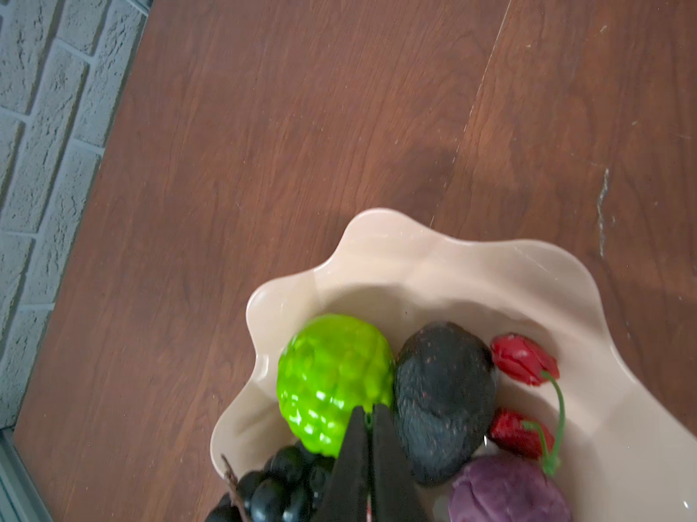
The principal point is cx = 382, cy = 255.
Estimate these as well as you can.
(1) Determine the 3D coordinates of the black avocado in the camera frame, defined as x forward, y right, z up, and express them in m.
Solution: 0.151, 0.039, -0.059
